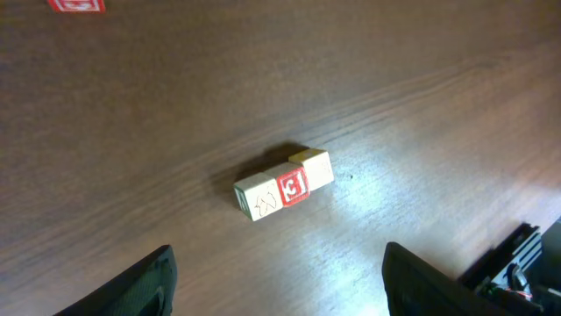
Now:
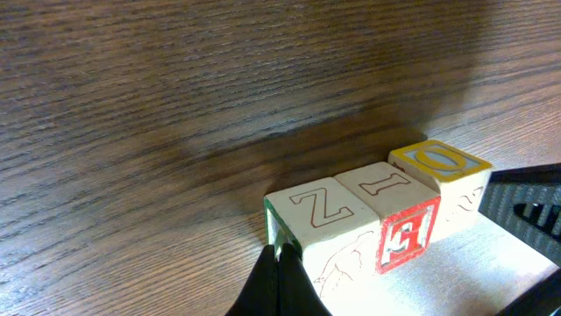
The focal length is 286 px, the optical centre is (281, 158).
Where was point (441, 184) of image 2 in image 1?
[302, 162]
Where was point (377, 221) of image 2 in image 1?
[273, 179]
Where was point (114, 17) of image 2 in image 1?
[174, 129]
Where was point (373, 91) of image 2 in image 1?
[271, 134]
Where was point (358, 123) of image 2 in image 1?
[268, 148]
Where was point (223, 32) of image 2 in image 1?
[206, 125]
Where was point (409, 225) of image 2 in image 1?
[291, 181]
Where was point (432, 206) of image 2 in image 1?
[300, 171]
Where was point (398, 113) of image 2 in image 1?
[287, 141]
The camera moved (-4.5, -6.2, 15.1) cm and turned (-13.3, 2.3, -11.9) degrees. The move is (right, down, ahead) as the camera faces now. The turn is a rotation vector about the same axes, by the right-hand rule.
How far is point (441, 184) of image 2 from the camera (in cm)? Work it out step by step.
Match in image 1: (302, 162)
Lens distortion: small
With the camera's turn undone = (302, 162) rotated by (13.3, -2.3, 11.9) degrees = (297, 98)
Shift in x = 297 − 441 = -144 px
Pixels from centre = 297 − 281 = 16 px
Depth = (focal length × move right − pixels from centre × move ahead) ÷ shift = (286 × (-4.5) − 16 × 15.1) ÷ (-144) = (-1287 − 241.6) ÷ (-144) = -1528.6 ÷ (-144) = 10.6 cm
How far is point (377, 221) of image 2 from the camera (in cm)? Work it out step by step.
Match in image 1: (273, 179)
Lens distortion: small
With the camera's turn undone = (273, 179) rotated by (13.3, -2.3, 11.9) degrees = (264, 109)
Shift in x = 264 − 377 = -113 px
Pixels from centre = 264 − 281 = -17 px
Depth = (focal length × move right − pixels from centre × move ahead) ÷ shift = (286 × (-4.5) − (-17) × 15.1) ÷ (-113) = (-1287 − (-256.7)) ÷ (-113) = -1030.3 ÷ (-113) = 9.1 cm
